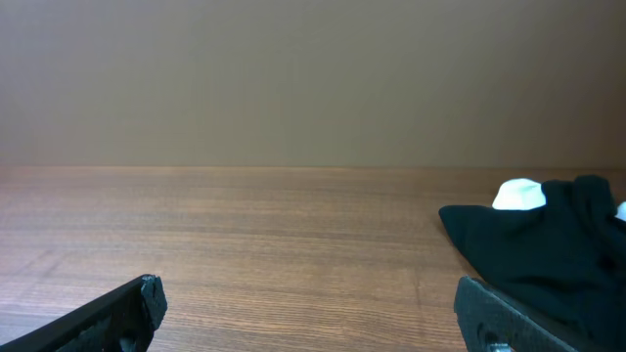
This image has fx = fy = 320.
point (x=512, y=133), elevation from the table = 6.9 centimetres
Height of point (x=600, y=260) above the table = 2.4 centimetres
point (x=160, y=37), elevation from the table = 25.1 centimetres
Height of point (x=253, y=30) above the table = 25.5 centimetres
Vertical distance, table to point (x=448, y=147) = 4.1 centimetres
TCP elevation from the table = 19.1 centimetres
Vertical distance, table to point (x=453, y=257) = 0.0 centimetres
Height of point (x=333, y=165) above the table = 0.0 centimetres
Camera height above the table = 26.3 centimetres
